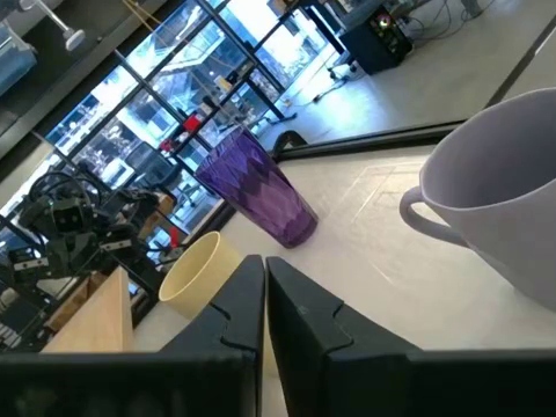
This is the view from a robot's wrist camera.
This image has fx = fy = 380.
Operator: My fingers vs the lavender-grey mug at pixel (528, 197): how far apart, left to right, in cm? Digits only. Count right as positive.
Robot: 11.3
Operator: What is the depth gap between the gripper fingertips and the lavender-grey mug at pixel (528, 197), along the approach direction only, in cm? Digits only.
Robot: 5.5
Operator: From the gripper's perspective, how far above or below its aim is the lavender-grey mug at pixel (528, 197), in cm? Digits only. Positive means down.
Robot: -0.5
